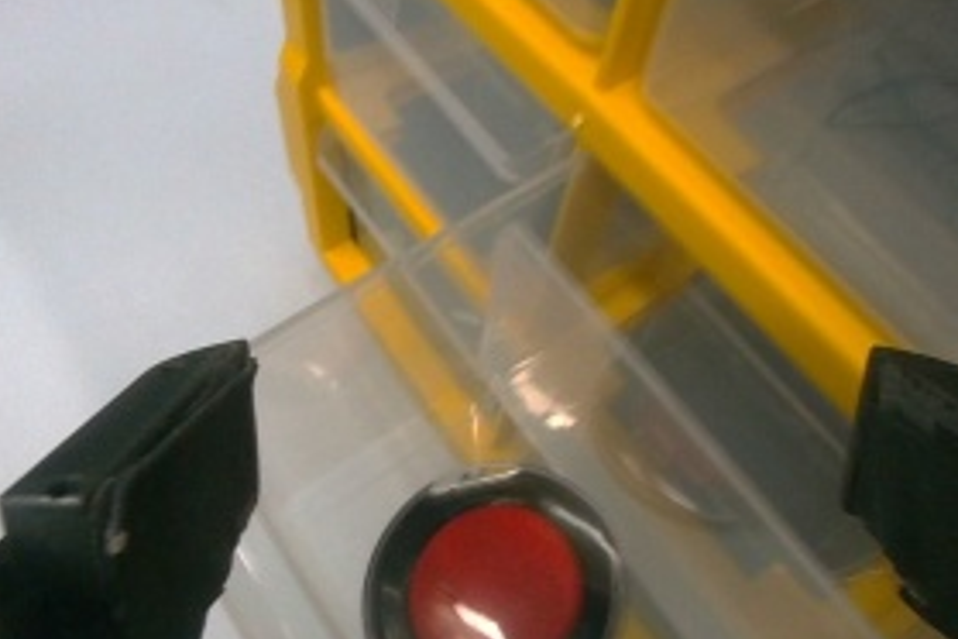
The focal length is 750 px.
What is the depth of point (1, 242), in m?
0.364
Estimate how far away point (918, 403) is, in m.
0.078
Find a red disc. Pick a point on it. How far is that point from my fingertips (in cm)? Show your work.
Where the fingertips would meet: at (535, 386), depth: about 11.2 cm
Red disc: at (496, 592), depth: about 18.0 cm
Ahead = object depth - fingertip depth = 18.0 - 11.2 = 6.8 cm
Right of the fingertips: about -0.4 cm
Down from the fingertips: about 5.4 cm
Total distance = sqrt(ahead^2 + right^2 + down^2) = sqrt(6.8^2 + (-0.4)^2 + 5.4^2) = 8.7 cm
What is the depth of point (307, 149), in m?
0.287
